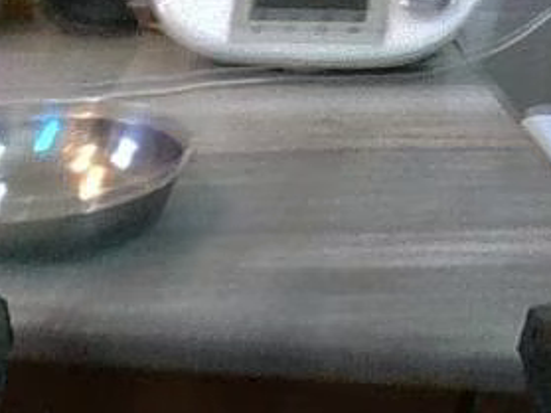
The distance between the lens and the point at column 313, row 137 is 52.4 centimetres.
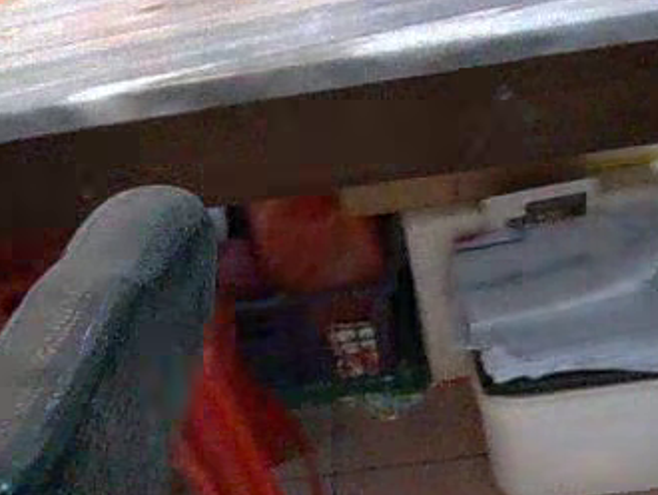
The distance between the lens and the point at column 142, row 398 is 8.0 centimetres.
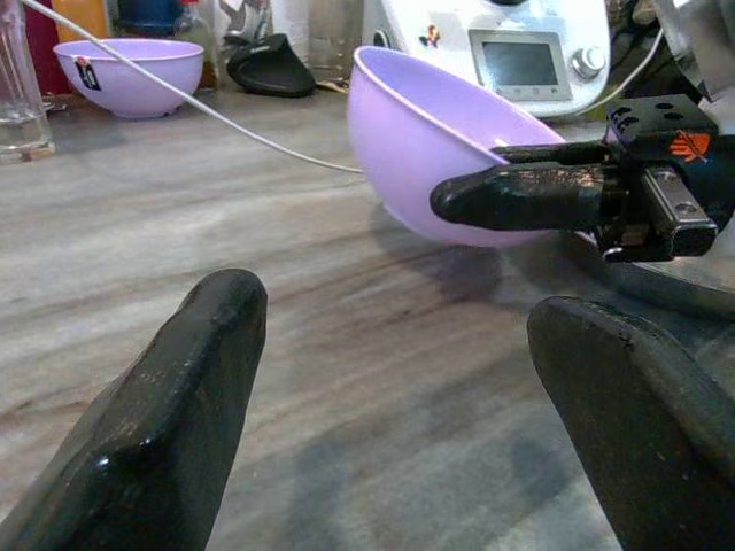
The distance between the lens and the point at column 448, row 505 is 14.4 centimetres.
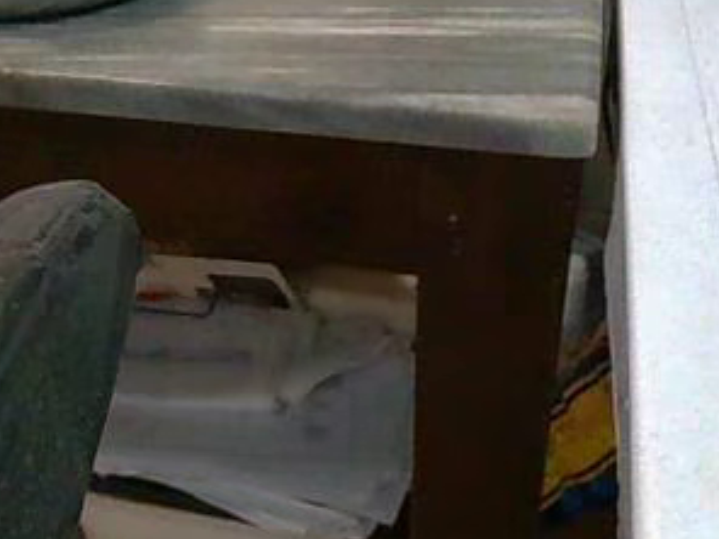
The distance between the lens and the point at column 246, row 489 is 85.5 centimetres.
